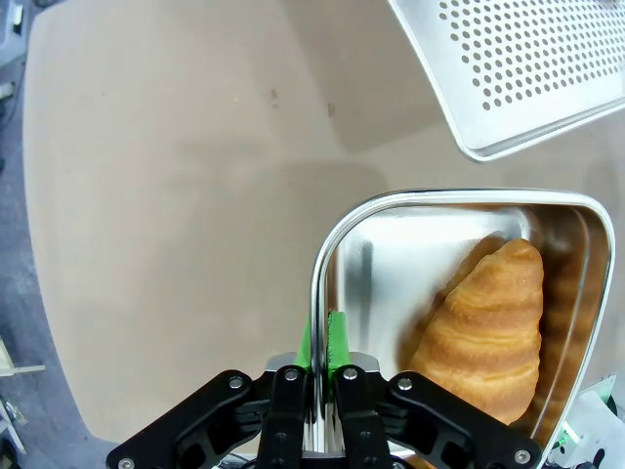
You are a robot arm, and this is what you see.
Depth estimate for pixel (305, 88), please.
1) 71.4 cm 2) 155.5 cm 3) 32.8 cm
3
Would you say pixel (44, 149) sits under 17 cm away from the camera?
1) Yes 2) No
2
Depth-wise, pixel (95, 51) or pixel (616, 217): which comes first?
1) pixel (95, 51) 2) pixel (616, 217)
1
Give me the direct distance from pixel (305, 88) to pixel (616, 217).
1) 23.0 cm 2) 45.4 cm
2
